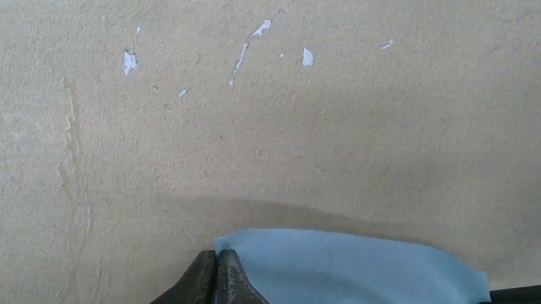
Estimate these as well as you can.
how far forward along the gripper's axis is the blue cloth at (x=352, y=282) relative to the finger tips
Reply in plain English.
Around 0.6 cm forward.

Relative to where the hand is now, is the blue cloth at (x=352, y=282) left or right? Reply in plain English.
From what I can see, right.

